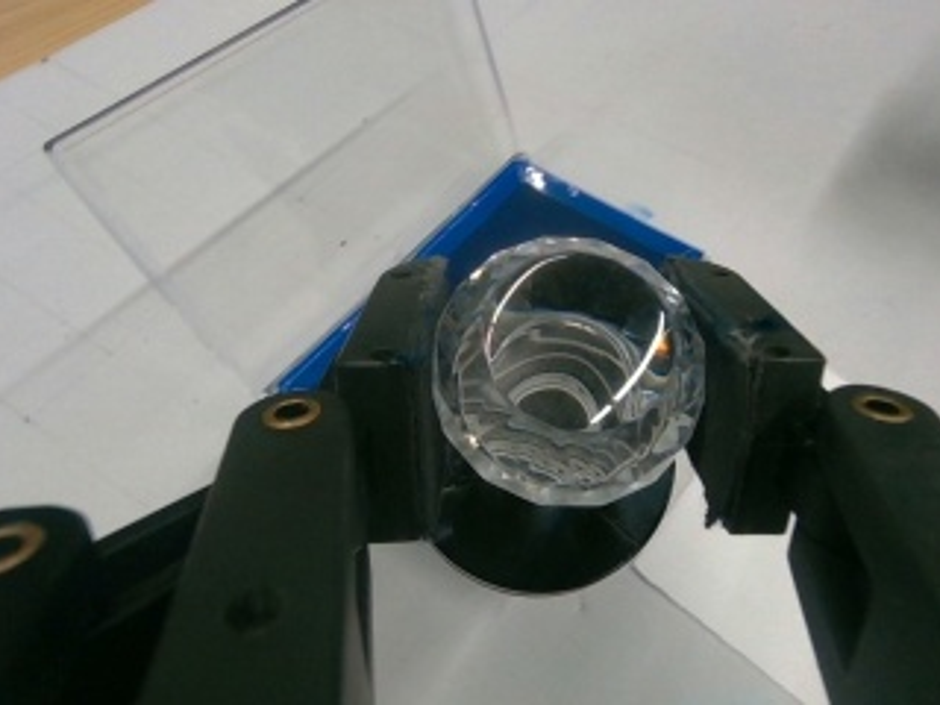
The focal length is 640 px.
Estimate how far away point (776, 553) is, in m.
0.191
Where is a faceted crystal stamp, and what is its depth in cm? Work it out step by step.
Pixel: (568, 368)
Endpoints: (568, 239), (568, 506)
Size in pixels = 506 - 239 = 267 px
Real size: about 4.1 cm
Distance from the camera = focal length * real size / size in pixels = 640 * 4.1 / 267 = 9.8 cm
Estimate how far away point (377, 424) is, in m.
0.082
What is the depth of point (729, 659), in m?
0.174
